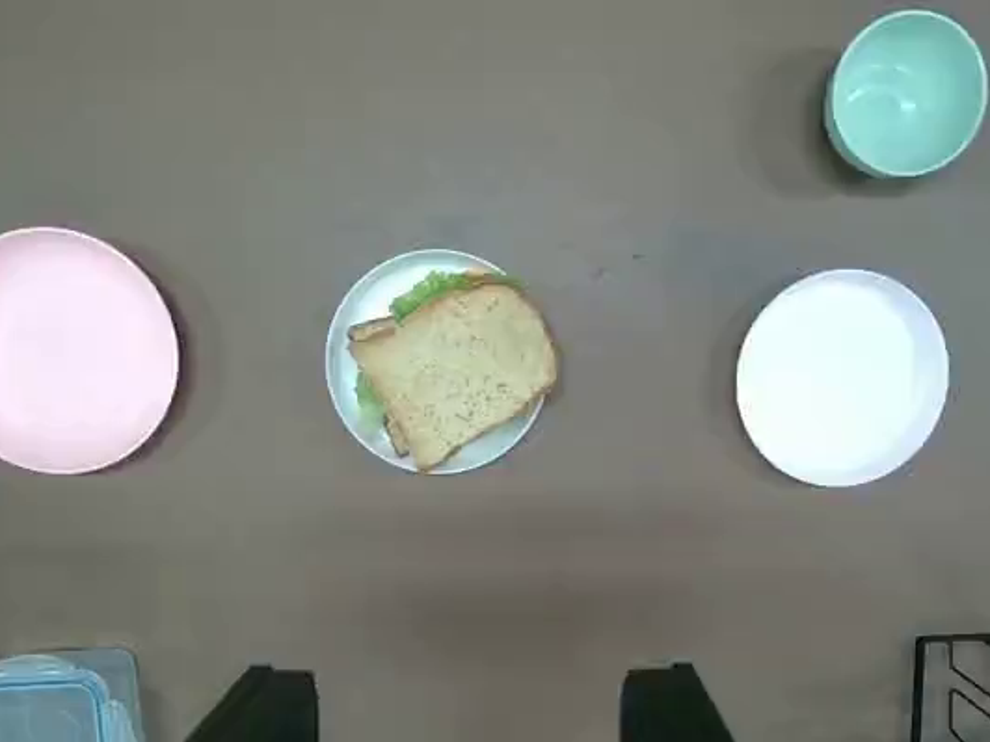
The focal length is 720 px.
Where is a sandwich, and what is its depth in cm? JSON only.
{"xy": [453, 369], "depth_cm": 55.1}
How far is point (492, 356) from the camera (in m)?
0.553
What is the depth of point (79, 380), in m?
0.602
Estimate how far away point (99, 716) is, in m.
0.571
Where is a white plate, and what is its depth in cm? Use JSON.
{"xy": [843, 378], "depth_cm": 62.1}
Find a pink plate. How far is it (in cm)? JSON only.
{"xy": [54, 346], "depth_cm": 59.8}
